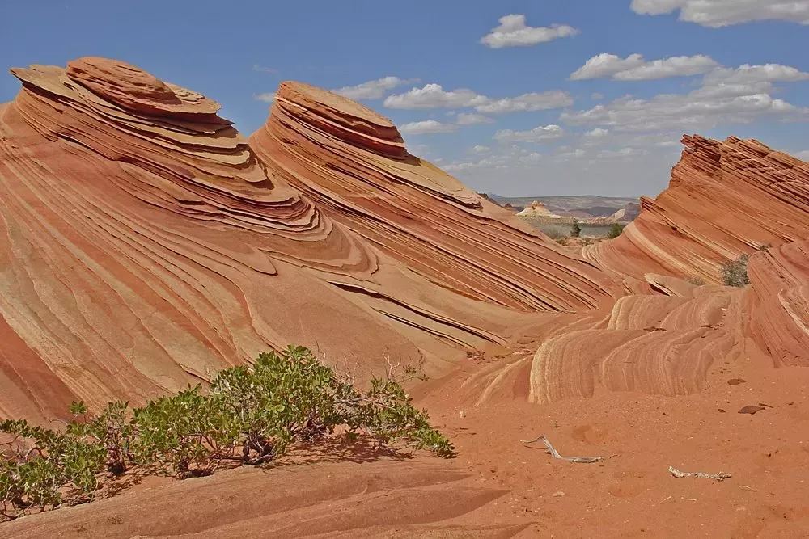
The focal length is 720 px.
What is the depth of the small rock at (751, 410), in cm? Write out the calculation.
Edge pixels: (741, 408), (764, 409)
True size ≈ 29.0 cm
Apparent size = √((764 - 741)² + (409 - 408)²) = 23 px
Distance = focal length × true size / apparent size = 720 × 29.0 / 23 = 907.8 cm
